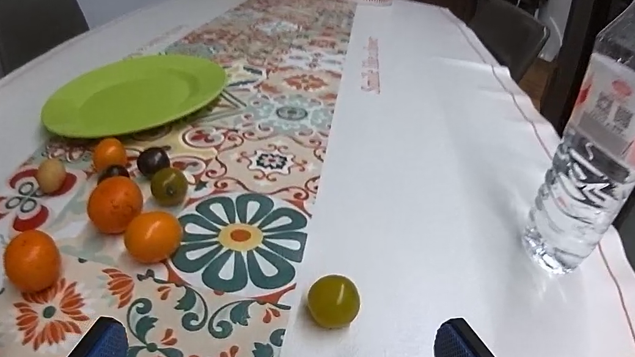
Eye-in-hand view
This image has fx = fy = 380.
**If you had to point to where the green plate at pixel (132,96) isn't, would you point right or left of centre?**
right

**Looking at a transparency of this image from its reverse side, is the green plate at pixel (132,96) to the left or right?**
right

